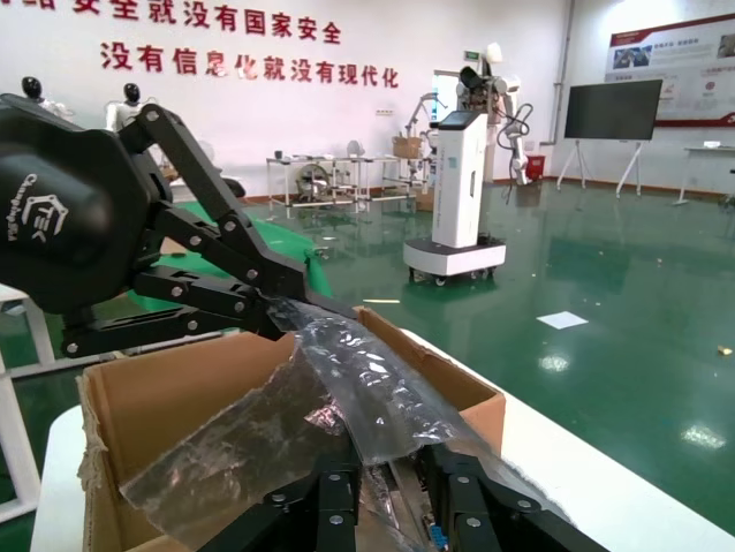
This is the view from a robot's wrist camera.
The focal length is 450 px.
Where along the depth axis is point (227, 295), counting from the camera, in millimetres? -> That's 192 mm.
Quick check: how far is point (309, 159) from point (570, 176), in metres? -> It comes to 4.15 m.
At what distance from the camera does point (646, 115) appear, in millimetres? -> About 5802 mm.
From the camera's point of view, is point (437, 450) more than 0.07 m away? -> yes
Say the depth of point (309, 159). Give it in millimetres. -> Somewhere near 5410 mm.
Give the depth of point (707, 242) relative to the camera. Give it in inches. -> 164 in, roughly.
